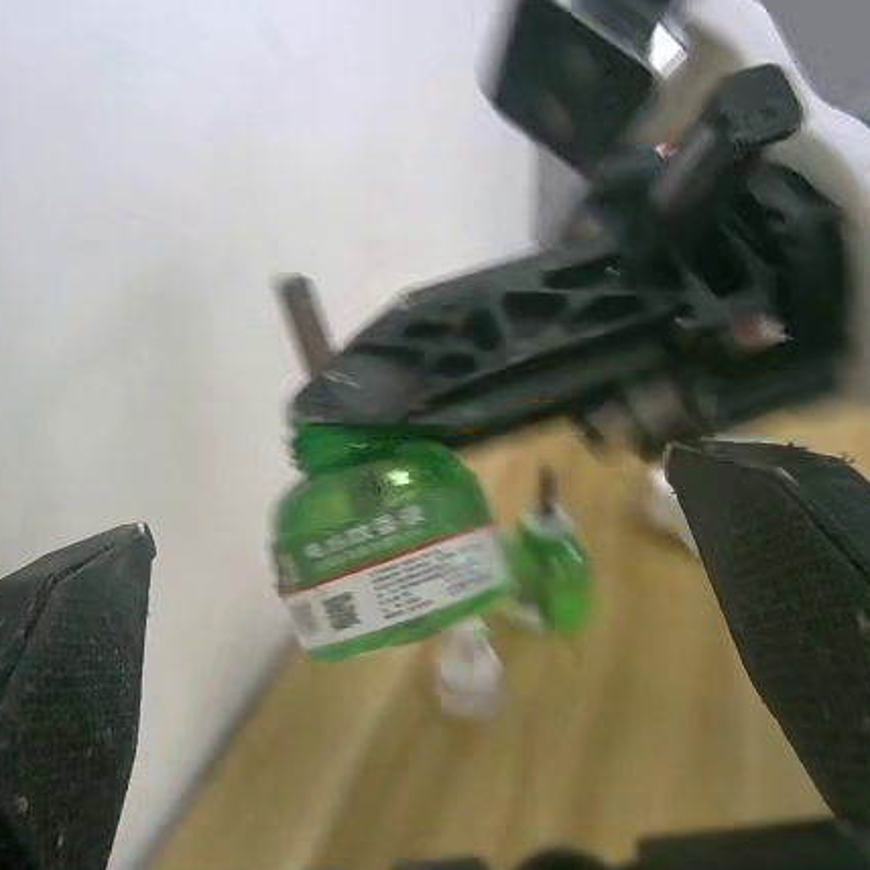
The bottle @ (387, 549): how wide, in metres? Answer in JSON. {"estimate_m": 0.040}
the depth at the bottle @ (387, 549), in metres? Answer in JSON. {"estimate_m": 0.142}
